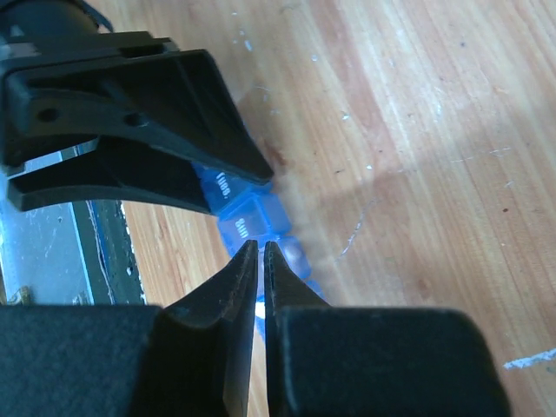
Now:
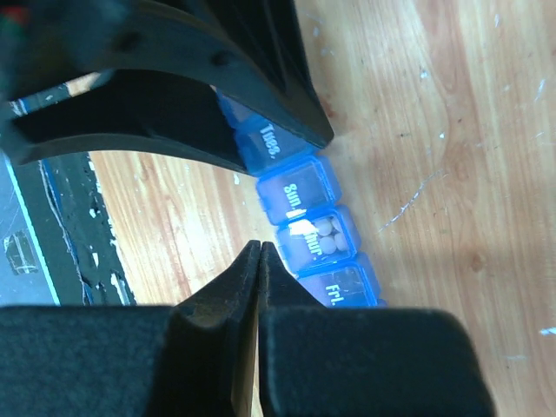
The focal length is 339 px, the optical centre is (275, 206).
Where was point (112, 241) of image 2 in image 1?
[141, 296]
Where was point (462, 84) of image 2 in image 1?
[376, 119]
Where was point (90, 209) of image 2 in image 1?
[127, 268]
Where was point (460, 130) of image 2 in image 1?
[382, 160]
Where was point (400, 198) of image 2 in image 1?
[346, 230]
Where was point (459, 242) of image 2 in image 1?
[403, 269]
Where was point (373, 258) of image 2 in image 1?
[333, 293]
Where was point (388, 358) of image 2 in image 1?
on the gripper
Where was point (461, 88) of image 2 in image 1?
[376, 122]
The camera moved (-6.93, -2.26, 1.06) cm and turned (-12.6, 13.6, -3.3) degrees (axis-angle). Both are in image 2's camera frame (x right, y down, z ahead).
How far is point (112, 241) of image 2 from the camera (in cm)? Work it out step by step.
Match in image 1: (141, 296)
Lens distortion: small
Corrected for the turn = (141, 296) rotated by (12.6, -13.6, 3.3) degrees = (39, 215)
Shift in x = 39 - 112 = -73 px
Pixels from centre = 39 - 275 = -236 px
Depth = (focal length * move right - pixels from centre * move ahead) / shift = (339 * (-6.93) - (-236) * 1.06) / (-73) = (-2349.27 - (-250.16)) / (-73) = -2099.11 / (-73) = 28.8 cm
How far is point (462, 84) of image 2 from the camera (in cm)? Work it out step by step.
Match in image 1: (376, 119)
Lens distortion: small
Corrected for the turn = (376, 119) rotated by (12.6, -13.6, 3.3) degrees = (304, 43)
Shift in x = 304 - 462 = -158 px
Pixels from centre = 304 - 275 = 29 px
Depth = (focal length * move right - pixels from centre * move ahead) / shift = (339 * (-6.93) - 29 * 1.06) / (-158) = (-2349.27 - 30.74) / (-158) = -2380.01 / (-158) = 15.1 cm
